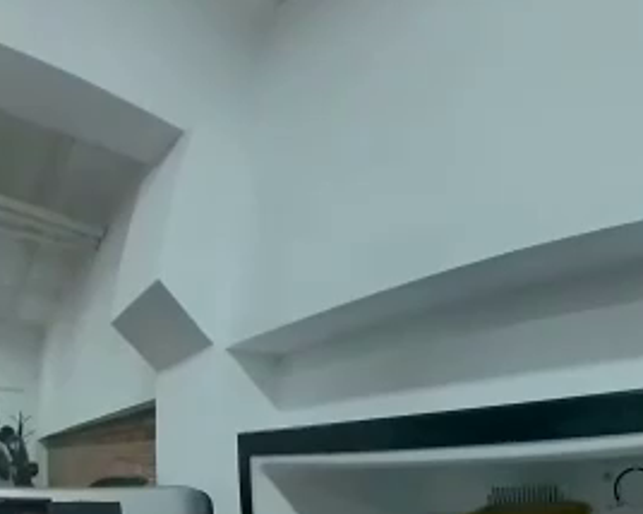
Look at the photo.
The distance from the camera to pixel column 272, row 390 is 94.7 cm.
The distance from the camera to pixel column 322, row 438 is 25.2 cm.
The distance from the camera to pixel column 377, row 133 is 80.2 cm.
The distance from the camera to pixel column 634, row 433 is 11.3 cm.
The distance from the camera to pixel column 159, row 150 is 128.4 cm.
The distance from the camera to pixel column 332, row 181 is 84.3 cm.
